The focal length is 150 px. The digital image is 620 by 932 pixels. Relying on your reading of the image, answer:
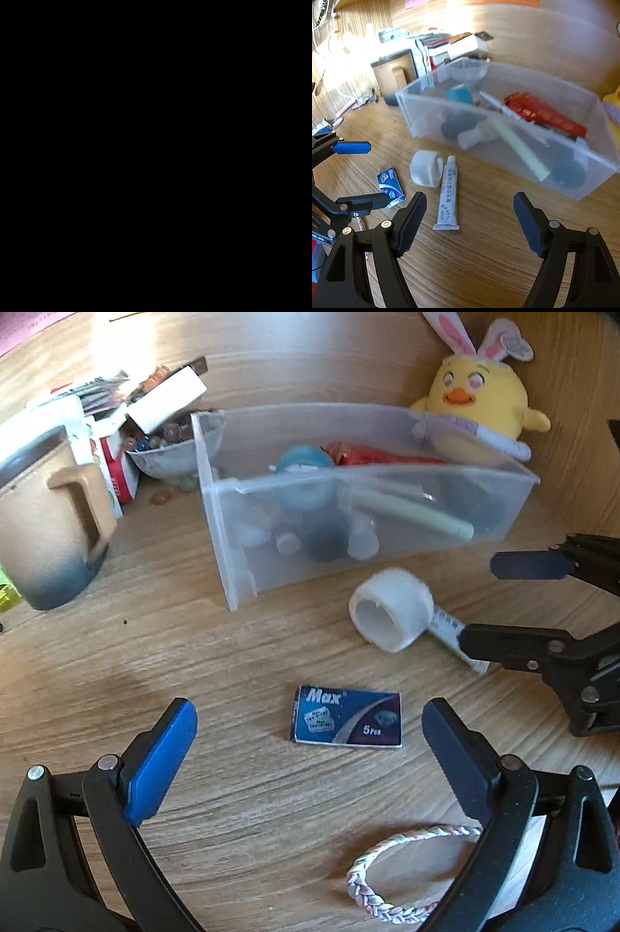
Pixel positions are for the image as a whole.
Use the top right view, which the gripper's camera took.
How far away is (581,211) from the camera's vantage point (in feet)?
0.399

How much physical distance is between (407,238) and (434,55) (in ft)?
1.098

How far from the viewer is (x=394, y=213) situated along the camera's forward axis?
0.141 metres

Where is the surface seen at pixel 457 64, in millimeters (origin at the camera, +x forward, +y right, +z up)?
(234, -16, 163)

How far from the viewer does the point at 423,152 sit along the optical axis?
0.145 metres

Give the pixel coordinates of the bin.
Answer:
(598,147)

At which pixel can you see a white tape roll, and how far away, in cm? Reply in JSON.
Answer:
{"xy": [425, 171], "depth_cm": 13.5}

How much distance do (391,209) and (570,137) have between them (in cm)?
22.4

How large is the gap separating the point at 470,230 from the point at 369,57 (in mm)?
405

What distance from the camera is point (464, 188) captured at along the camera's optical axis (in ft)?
0.518

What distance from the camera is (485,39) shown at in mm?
270

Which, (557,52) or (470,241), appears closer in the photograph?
(470,241)

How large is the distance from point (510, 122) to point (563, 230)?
3.40 inches

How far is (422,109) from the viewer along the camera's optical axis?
0.518 feet

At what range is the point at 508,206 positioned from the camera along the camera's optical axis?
140 millimetres

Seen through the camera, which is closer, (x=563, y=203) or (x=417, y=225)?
(x=417, y=225)

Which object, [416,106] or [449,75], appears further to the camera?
[449,75]

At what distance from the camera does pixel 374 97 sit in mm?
333

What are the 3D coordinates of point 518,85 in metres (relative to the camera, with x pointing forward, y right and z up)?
(0.224, 0.090, 0.120)
